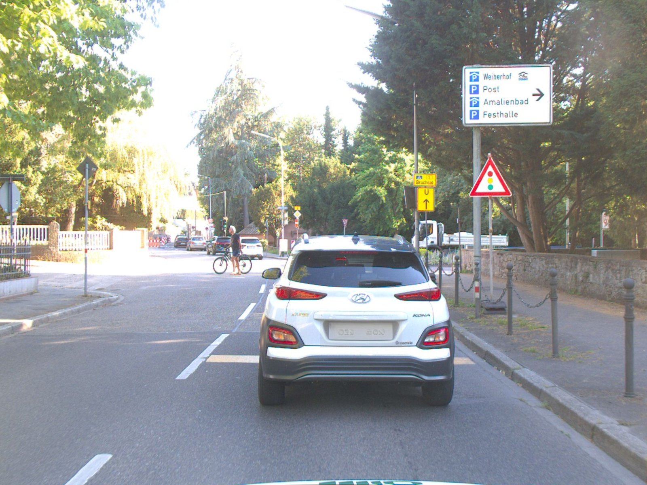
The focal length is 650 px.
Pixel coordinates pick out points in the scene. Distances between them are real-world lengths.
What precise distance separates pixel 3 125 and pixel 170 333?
657 cm

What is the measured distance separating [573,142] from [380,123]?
831 centimetres

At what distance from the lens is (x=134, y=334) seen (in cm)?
1064

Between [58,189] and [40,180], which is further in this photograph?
[58,189]

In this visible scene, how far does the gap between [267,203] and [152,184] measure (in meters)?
35.5

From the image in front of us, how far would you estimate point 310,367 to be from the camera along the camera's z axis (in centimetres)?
542

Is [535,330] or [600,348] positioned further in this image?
[535,330]

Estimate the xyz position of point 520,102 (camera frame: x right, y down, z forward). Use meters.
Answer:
(4.12, -2.80, 13.58)

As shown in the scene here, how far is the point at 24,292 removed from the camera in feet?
53.1

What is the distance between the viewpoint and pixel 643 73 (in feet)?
40.9

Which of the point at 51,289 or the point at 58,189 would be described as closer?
the point at 51,289

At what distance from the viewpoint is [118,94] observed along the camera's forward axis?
1848 centimetres

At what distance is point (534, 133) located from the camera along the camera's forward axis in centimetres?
1920

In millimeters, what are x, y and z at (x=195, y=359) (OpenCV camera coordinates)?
(-1622, 1407, 8309)

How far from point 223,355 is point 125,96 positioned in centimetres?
1206

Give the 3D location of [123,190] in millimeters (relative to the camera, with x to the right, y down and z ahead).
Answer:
(-11500, -2816, 37776)

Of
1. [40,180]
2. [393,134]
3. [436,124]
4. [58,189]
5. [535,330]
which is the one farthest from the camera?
[58,189]

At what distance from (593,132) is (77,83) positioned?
14581 mm

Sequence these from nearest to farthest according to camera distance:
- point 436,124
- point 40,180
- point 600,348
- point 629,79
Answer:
point 600,348 → point 629,79 → point 436,124 → point 40,180

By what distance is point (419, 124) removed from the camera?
23.6m

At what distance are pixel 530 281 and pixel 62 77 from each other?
14.6 meters

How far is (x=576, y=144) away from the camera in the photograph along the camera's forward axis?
18.4 meters

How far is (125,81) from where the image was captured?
58.9 ft
